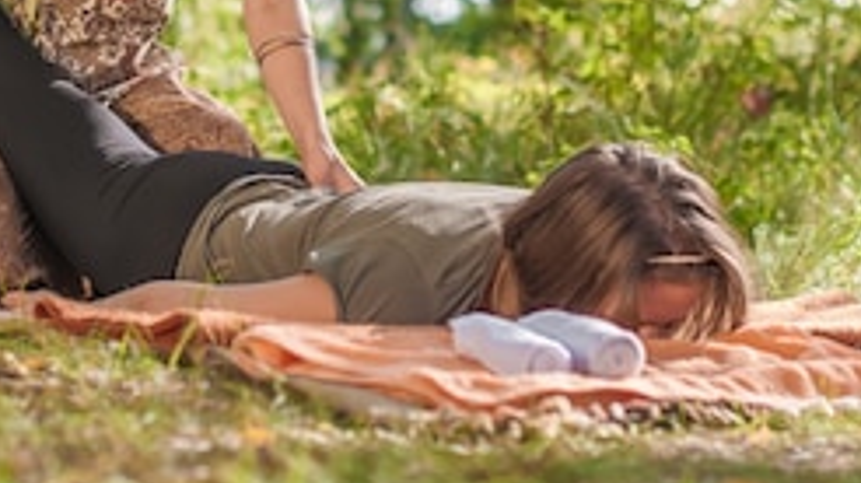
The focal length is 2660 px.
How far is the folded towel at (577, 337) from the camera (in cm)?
384.8
